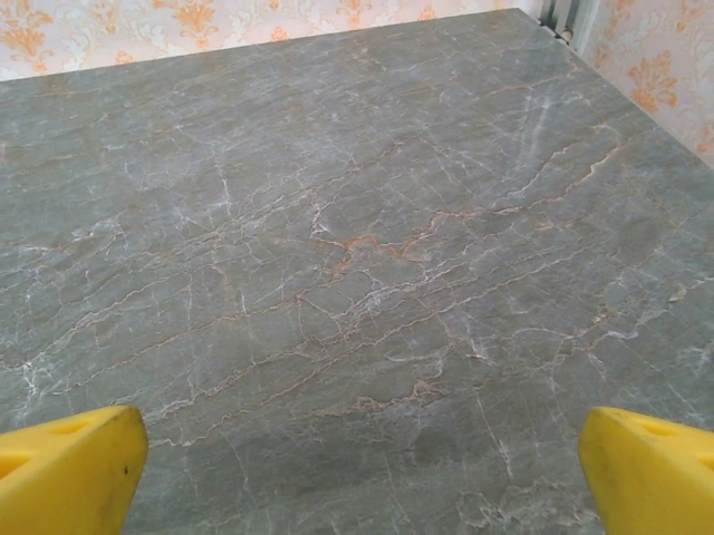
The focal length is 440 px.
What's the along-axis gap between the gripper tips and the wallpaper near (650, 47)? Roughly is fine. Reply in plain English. 329 millimetres or so.
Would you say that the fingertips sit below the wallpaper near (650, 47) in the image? Yes.
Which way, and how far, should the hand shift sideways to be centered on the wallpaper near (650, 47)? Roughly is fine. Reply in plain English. Maybe 238 millimetres to the right.
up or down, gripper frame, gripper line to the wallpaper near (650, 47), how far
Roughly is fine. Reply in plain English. That's 77 millimetres up, gripper frame.
